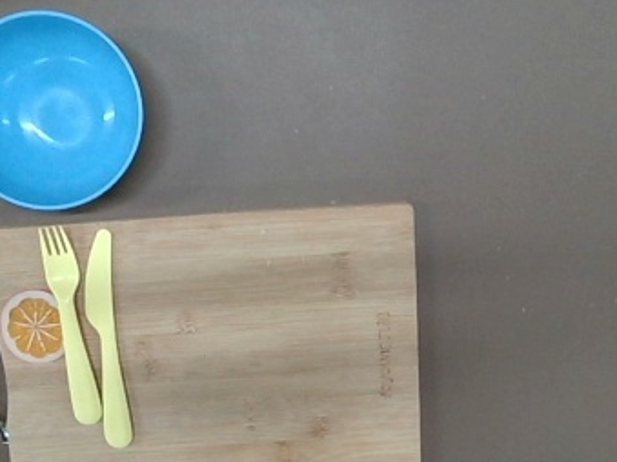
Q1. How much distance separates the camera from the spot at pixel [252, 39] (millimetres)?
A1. 530 mm

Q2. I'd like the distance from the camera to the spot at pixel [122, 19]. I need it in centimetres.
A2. 52.2 cm

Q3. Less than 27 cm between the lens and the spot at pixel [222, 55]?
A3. no

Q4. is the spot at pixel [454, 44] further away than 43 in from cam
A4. no

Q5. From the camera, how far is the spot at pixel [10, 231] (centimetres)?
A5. 52.4 cm

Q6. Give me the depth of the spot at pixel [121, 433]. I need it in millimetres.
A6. 544 mm

